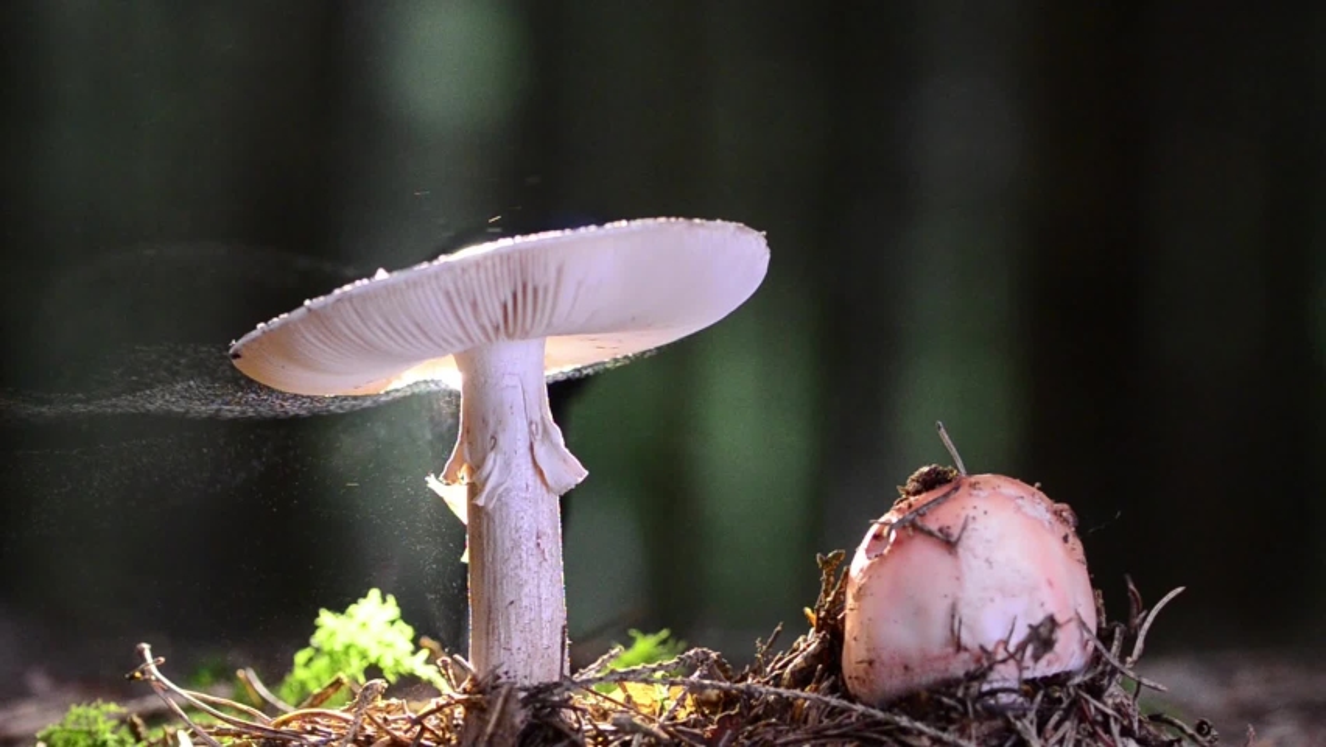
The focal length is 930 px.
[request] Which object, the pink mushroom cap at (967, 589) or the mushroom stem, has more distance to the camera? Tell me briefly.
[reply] the mushroom stem
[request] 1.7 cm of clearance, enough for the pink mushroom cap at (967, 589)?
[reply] No
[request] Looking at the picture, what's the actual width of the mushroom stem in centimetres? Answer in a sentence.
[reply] I'd estimate 1.9 cm.
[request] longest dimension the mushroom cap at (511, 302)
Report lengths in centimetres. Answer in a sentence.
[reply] It's about 10.1 cm long.
